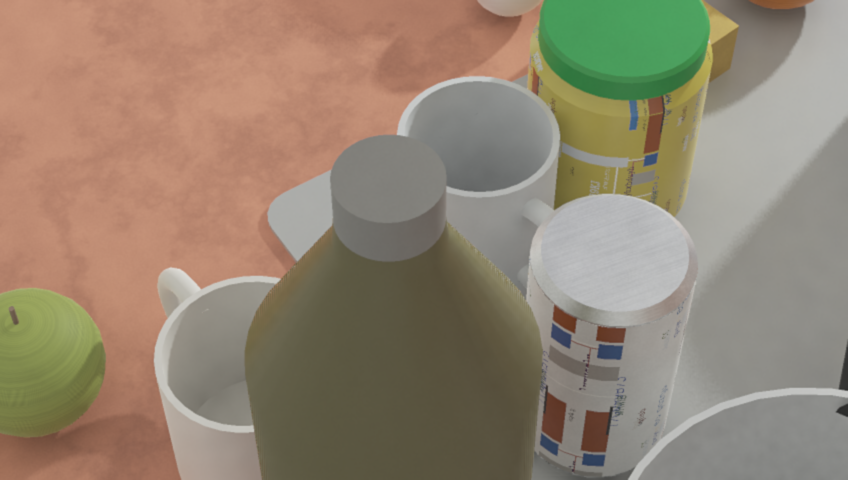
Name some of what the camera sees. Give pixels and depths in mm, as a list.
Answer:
- can [608, 329]: 625 mm

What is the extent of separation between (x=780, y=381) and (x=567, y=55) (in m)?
0.180

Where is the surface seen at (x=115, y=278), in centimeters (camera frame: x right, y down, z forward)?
(-14.9, 1.9, 78.9)

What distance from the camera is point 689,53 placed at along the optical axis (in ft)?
2.352

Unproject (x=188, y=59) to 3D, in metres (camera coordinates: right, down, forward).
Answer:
(-0.127, -0.098, 0.881)

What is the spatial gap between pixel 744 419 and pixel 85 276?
331 mm

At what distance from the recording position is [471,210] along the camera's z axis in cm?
71.3

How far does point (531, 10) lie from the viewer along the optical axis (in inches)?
35.60

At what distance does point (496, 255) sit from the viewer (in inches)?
29.13

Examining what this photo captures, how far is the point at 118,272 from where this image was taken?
2.597 ft

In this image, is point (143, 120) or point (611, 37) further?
point (143, 120)

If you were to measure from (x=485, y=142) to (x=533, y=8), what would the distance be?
13.7 cm

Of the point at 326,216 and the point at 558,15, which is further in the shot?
the point at 326,216

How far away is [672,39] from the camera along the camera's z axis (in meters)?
0.722

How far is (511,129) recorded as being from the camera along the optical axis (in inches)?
30.25

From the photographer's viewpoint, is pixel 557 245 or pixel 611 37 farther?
pixel 611 37

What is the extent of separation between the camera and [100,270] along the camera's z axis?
0.792m

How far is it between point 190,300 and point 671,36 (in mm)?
241
